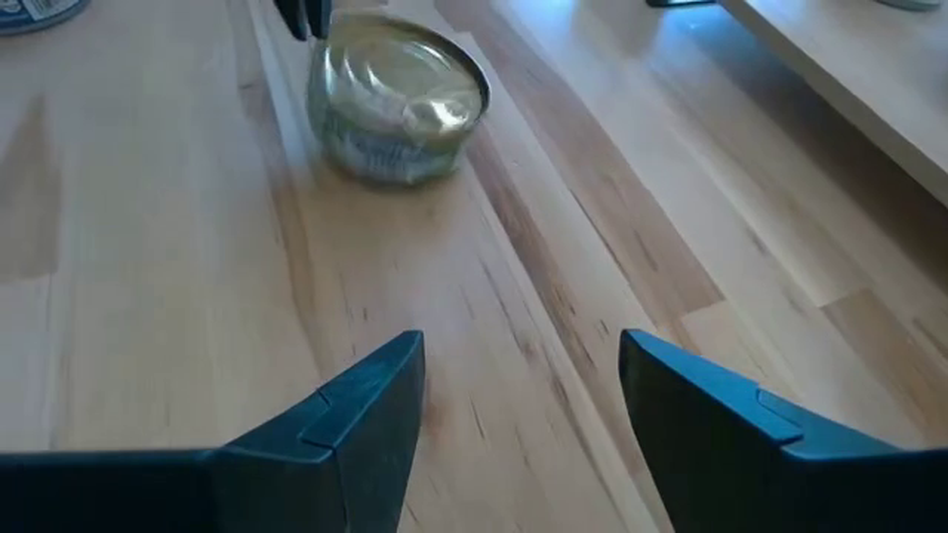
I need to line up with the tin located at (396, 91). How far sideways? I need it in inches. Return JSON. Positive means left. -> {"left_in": 2.0}
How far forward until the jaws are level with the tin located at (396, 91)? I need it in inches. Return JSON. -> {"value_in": 5.2}
